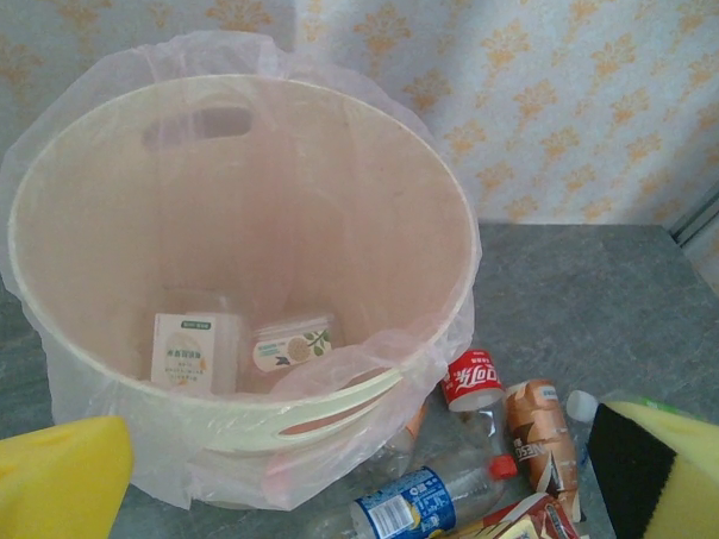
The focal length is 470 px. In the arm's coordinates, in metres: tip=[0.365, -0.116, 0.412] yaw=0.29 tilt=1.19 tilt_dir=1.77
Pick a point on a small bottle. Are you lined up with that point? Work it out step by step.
Small bottle: at (457, 488)
Going straight down, the gripper lands: below the picture
Error right in the picture ≈ 0.168 m
Error up in the picture ≈ 0.087 m
Picture right, in the arm's axes = (cos(yaw), sin(yaw)) = (cos(0.29), sin(0.29)) = (0.958, 0.286)
Picture up, in the arm's axes = (-sin(yaw), cos(yaw)) = (-0.286, 0.958)
Move = error right × picture right + error up × picture up = 0.168 × (0.958, 0.286) + 0.087 × (-0.286, 0.958) = (0.136, 0.131) m
New position = tip + move = (0.365, -0.116) + (0.136, 0.131) = (0.501, 0.015) m
Length of the move = √(0.136² + 0.131²) = 0.189 m
Lined up (within 0.02 m)? 0.189 ≥ 0.02, so no
